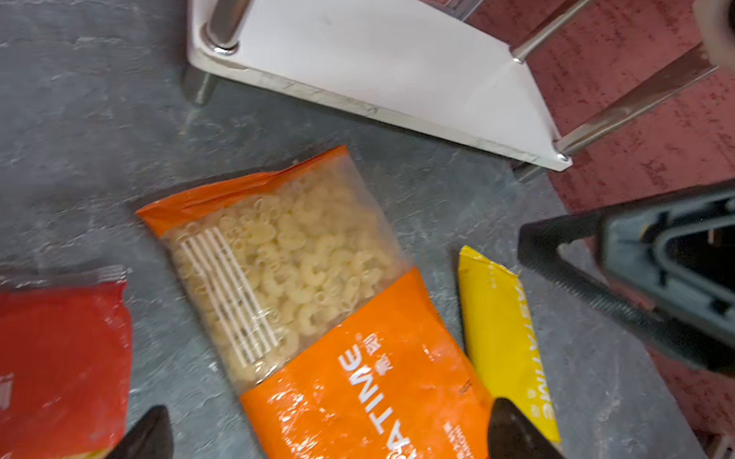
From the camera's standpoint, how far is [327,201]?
0.342 m

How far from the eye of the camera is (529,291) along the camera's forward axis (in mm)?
524

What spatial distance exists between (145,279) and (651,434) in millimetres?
570

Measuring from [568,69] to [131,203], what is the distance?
26.69 inches

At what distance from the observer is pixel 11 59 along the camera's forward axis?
10.70 inches

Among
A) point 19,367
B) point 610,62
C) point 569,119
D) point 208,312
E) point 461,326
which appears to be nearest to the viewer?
point 19,367

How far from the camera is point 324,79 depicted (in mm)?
359

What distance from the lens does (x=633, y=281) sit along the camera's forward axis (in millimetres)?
119

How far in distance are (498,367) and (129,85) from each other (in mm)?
389

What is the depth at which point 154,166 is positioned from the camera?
1.007 ft

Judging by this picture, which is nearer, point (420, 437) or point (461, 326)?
point (420, 437)

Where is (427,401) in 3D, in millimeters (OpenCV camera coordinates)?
(41, 112, 321)

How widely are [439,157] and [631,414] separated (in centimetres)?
35.0

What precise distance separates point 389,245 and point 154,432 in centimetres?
27.8

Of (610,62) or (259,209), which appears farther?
(610,62)

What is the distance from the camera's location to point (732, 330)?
0.379 ft

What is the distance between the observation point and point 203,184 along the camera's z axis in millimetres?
326

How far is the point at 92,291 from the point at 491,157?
1.693 ft

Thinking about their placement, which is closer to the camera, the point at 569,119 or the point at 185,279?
the point at 185,279

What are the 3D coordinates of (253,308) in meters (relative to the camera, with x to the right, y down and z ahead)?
(-0.075, 0.047, 0.276)

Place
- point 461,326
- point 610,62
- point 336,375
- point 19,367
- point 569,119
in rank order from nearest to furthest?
point 19,367 < point 336,375 < point 461,326 < point 610,62 < point 569,119

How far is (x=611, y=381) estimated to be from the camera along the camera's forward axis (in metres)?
0.543

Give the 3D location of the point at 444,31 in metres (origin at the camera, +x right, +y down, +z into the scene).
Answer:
(0.097, -0.240, 0.538)
